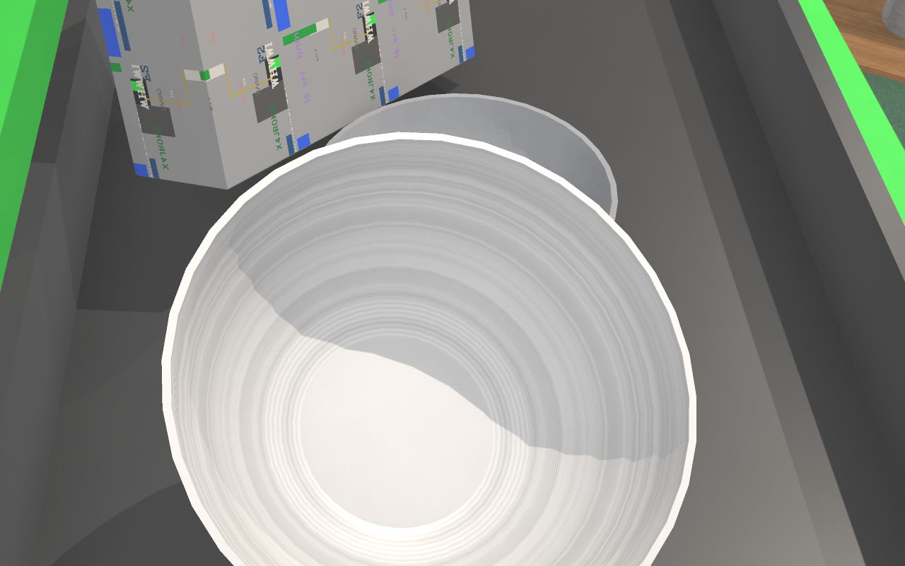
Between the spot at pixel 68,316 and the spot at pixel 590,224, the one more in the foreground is the spot at pixel 590,224.
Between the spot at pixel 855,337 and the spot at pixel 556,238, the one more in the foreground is the spot at pixel 556,238.
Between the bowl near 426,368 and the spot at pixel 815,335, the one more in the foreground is the bowl near 426,368.
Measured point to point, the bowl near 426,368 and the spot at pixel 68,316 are 191 mm apart.
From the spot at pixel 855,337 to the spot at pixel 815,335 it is 21 mm.
